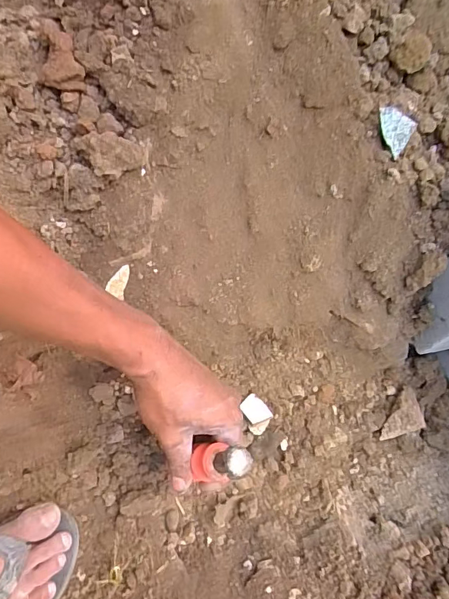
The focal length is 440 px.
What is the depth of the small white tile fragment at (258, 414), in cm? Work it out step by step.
Endpoints: (242, 401), (267, 427)
Physical size: about 4.1 cm
Size in pixels = sqrt((267 - 242)^2 + (427 - 401)^2) = 36 px
Depth = focal length * physical size / size in pixels = 440 * 4.1 / 36 = 50.1 cm
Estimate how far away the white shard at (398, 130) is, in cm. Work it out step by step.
Endpoints: (395, 107), (395, 160)
Physical size: about 5.0 cm
Size in pixels = 160 - 107 = 53 px
Depth = focal length * physical size / size in pixels = 440 * 5.0 / 53 = 41.5 cm
